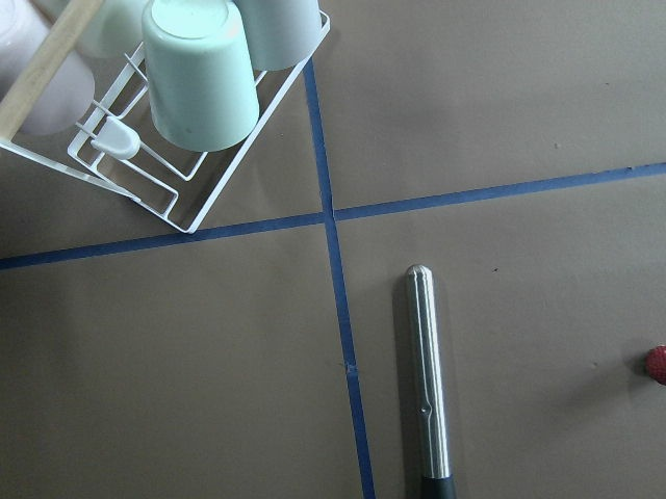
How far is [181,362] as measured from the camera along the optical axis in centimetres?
41.8

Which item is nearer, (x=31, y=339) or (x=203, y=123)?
(x=203, y=123)

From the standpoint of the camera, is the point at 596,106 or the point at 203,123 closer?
the point at 203,123

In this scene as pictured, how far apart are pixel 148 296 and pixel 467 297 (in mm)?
277

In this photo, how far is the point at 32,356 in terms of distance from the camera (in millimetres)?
421

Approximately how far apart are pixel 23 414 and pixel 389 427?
317 mm

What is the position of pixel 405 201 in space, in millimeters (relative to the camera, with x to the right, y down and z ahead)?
(63, -45, 421)

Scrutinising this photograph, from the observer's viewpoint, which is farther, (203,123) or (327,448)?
(327,448)

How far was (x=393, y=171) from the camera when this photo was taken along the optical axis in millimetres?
423

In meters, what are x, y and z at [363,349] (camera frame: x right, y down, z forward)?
(0.026, 0.084, 0.415)

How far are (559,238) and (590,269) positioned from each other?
37mm

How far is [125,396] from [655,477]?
0.46m

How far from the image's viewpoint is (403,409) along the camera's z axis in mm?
412

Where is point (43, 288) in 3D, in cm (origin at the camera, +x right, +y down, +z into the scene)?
(-25.5, 3.2, 42.4)

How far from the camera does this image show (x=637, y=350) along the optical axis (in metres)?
0.41

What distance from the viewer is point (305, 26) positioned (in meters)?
0.32

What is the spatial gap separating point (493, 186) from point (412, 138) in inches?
3.22

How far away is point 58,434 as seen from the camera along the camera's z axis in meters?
0.42

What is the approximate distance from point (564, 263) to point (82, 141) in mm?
432

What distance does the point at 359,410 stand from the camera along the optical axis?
1.353ft

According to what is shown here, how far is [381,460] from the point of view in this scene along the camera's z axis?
41.0cm
